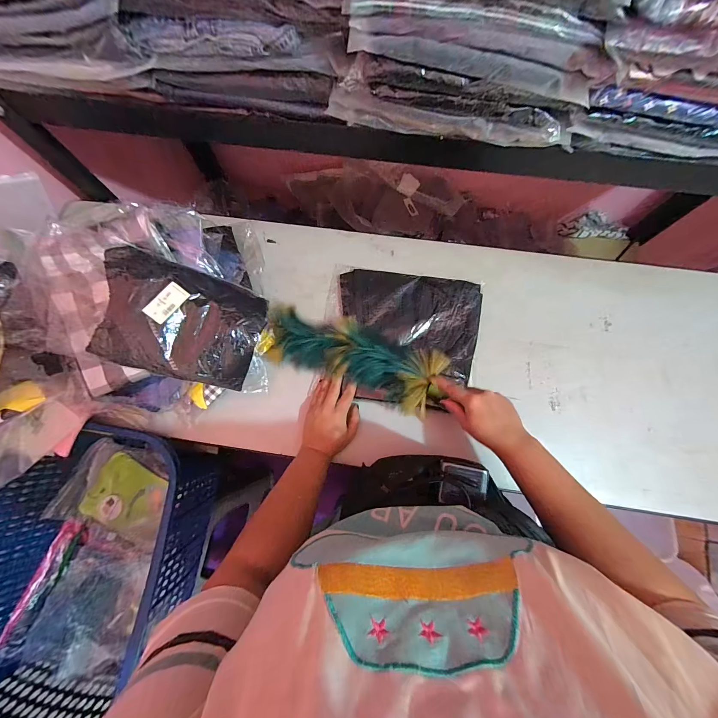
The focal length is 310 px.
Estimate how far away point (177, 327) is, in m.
0.47
